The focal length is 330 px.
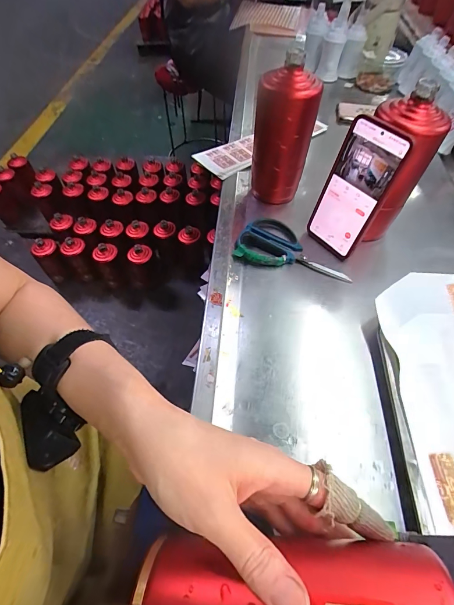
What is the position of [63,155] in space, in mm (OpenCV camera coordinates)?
(-712, -641, 1423)

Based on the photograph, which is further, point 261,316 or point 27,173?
point 27,173

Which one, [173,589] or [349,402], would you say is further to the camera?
[349,402]

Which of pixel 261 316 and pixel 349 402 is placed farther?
pixel 261 316

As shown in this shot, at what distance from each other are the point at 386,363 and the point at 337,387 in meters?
0.06

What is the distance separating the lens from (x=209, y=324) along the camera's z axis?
0.40 metres

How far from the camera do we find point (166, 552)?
0.662 feet

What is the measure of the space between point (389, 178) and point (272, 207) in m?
0.21

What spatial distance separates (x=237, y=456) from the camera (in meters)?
0.19

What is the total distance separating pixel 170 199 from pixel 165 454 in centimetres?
116.9

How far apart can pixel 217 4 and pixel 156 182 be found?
59.6cm

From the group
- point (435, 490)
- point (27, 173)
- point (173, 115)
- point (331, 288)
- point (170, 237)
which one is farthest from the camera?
point (173, 115)

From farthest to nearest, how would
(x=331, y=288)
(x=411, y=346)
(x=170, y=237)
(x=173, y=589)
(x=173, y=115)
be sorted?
(x=173, y=115) → (x=170, y=237) → (x=331, y=288) → (x=411, y=346) → (x=173, y=589)

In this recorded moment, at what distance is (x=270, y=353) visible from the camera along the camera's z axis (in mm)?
379

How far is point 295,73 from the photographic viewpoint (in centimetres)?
40.3

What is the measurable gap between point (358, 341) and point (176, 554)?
283mm

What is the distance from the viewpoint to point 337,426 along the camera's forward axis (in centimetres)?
33.5

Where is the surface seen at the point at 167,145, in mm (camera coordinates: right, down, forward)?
(-343, -915, 1896)

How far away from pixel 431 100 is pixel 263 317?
31.4cm

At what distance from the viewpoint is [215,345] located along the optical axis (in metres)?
0.38

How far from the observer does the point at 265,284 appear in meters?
0.45

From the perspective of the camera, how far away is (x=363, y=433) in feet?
1.09

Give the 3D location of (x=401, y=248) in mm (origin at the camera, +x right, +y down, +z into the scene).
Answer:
(263, -81, 490)
